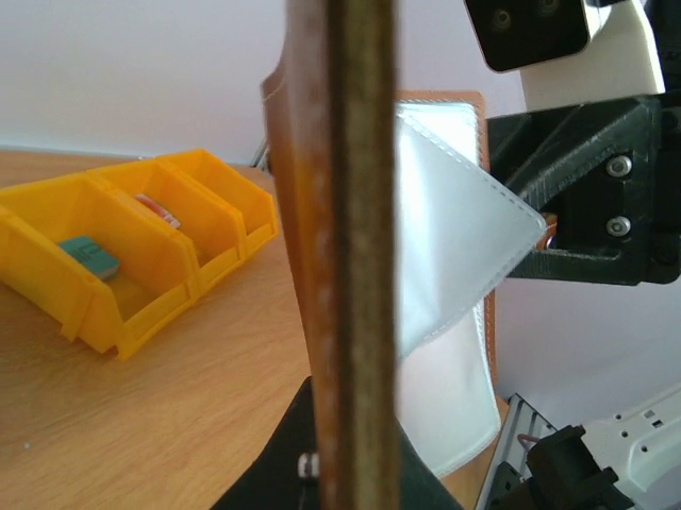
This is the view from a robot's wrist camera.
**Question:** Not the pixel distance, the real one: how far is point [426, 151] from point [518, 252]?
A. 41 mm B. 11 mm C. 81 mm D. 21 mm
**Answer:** A

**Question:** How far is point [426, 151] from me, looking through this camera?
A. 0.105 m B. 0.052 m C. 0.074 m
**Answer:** A

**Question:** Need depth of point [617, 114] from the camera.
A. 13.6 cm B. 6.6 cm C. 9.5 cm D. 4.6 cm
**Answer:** A

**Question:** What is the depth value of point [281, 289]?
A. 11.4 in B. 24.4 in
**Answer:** B

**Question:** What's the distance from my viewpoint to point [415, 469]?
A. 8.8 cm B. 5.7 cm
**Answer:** B

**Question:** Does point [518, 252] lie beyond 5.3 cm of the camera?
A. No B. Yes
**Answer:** B

